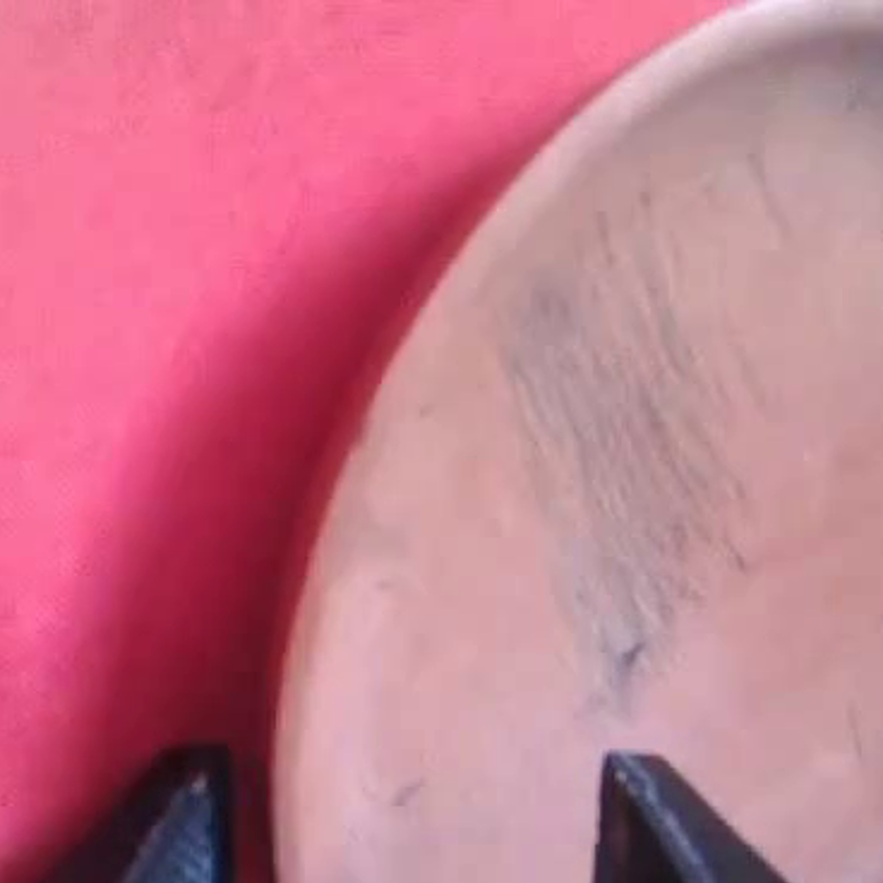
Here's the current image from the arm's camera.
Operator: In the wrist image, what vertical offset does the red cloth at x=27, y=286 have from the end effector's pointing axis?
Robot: 57mm up
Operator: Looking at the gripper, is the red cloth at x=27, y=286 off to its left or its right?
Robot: left
